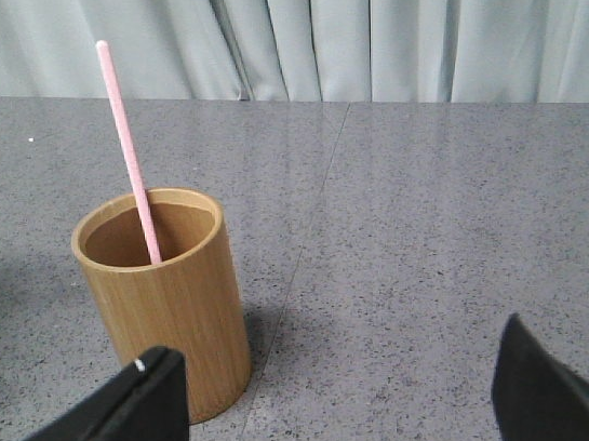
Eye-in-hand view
Lining up with the pale pink chopstick — what's the left/right and up/down move for the gripper? I need it in inches.

left 5.2 / up 2.5

So how far away from us is the bamboo cup in this picture? I need it in inches.

11.3

Quick check: fingertips to the pale pink chopstick, along the approach axis, how far? I need it in inches.

8.9

Must the end effector translate rightward to align with the bamboo cup? Reply YES or NO.

NO.

